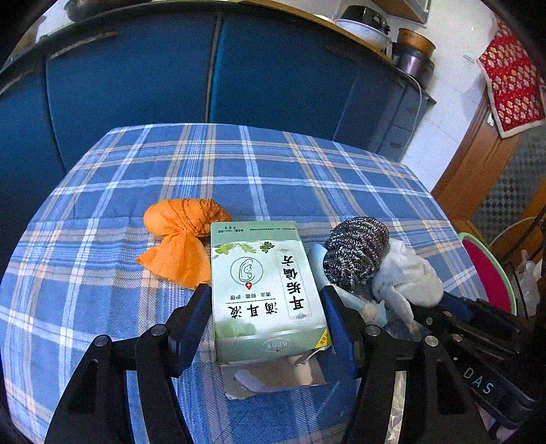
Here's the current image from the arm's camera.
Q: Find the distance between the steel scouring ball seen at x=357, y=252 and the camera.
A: 12.4 cm from the camera.
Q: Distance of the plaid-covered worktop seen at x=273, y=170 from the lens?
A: 22.5 cm, roughly.
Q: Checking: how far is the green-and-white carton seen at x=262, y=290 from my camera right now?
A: Its depth is about 10.6 cm.
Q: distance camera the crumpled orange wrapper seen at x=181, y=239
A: I'd estimate 12.4 cm.
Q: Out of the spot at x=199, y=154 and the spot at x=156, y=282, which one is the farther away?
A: It's the spot at x=199, y=154.
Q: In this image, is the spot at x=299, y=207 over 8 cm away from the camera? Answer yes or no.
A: yes
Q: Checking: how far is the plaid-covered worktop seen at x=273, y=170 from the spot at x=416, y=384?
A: Just about 22.2 cm.
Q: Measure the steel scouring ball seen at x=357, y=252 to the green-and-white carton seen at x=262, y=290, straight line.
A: Somewhere around 6.4 cm.
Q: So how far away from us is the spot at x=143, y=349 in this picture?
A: I'd estimate 6.0 cm.
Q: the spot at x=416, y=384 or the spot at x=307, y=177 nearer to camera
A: The nearer one is the spot at x=416, y=384.
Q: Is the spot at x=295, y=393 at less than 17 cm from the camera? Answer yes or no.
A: yes
